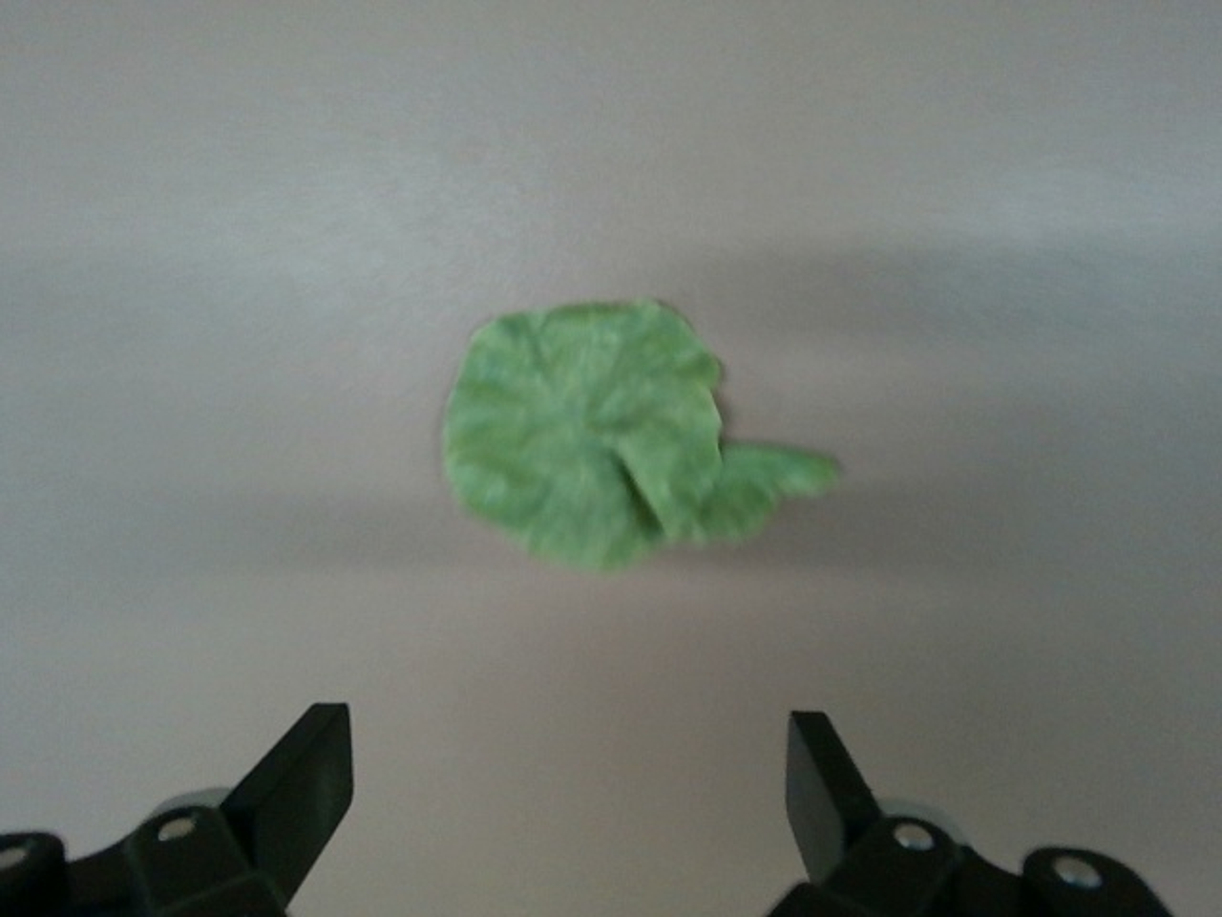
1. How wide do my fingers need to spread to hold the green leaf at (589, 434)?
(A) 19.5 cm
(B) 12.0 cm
(B) 12.0 cm
